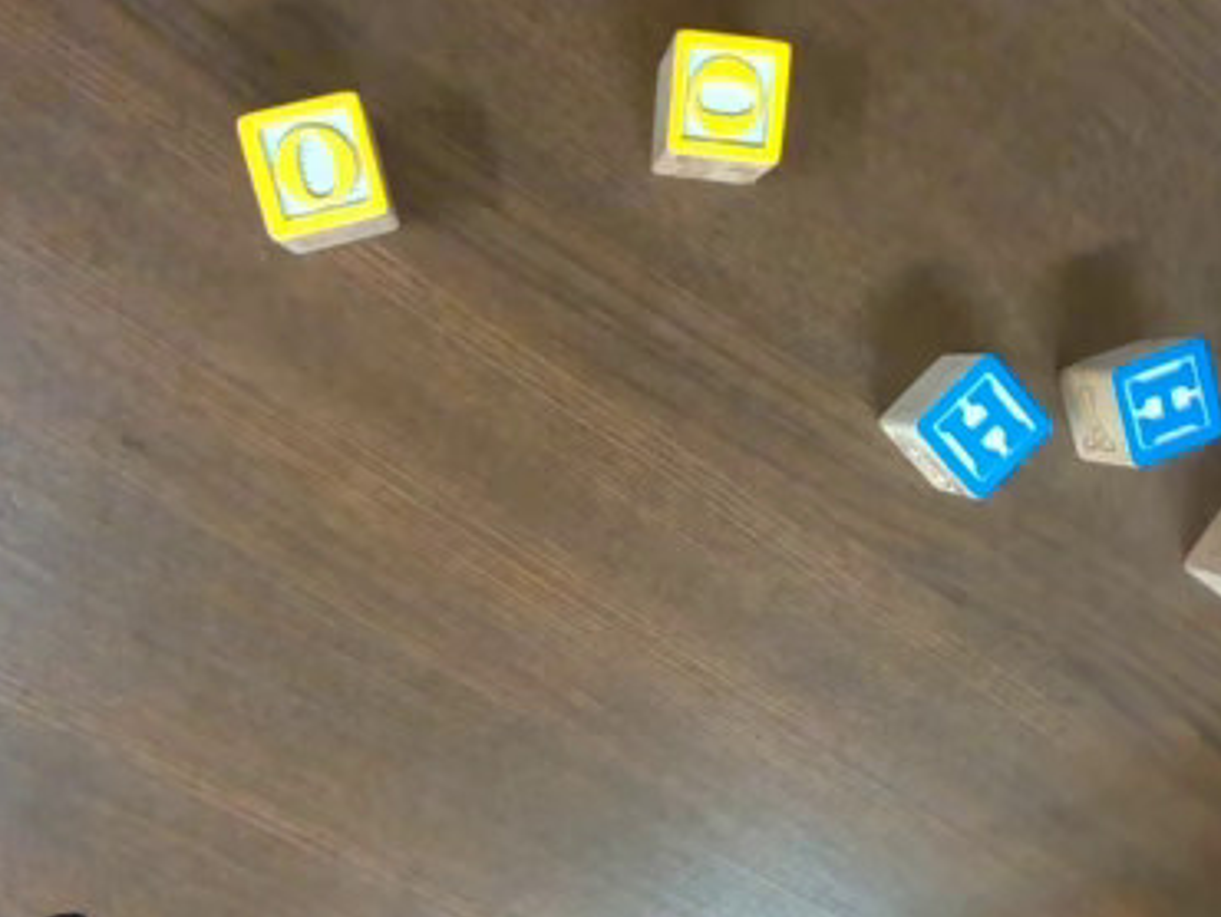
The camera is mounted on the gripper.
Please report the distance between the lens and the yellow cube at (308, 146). About 26.2 centimetres.
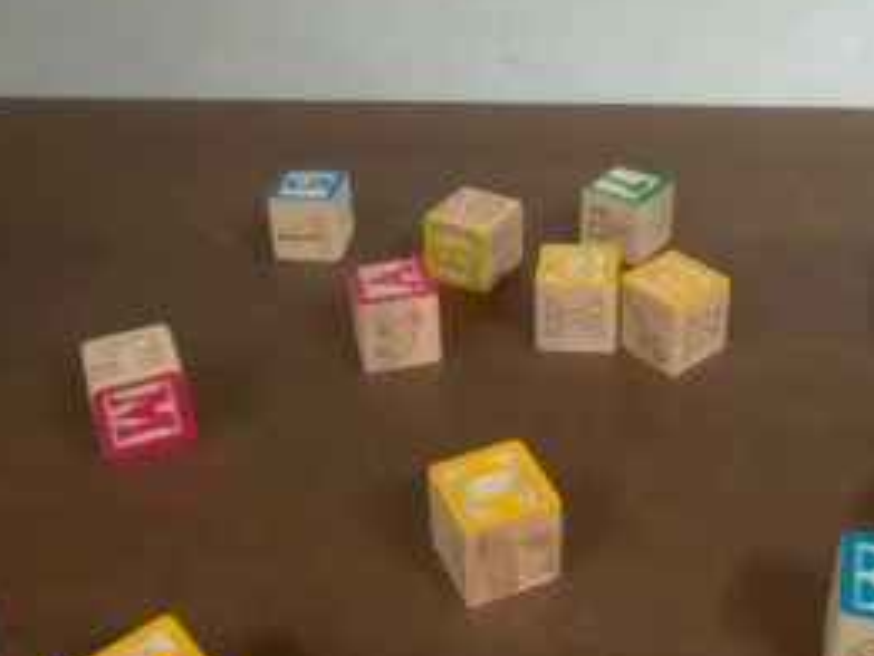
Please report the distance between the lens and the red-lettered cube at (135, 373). About 36.2 centimetres.
